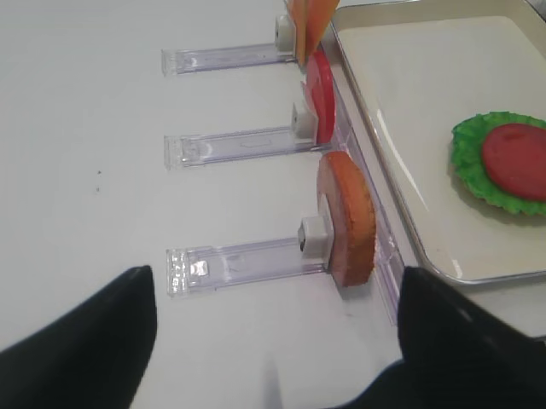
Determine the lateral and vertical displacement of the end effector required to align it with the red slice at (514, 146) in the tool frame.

Shift 21.5 cm right and 3.4 cm down.

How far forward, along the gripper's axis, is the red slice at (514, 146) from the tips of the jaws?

25.5 cm from the fingertips.

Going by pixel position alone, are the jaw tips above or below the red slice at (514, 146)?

The jaw tips appear below the red slice at (514, 146) in the photo.

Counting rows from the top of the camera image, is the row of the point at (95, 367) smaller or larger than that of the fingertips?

The row number is larger for the point at (95, 367).

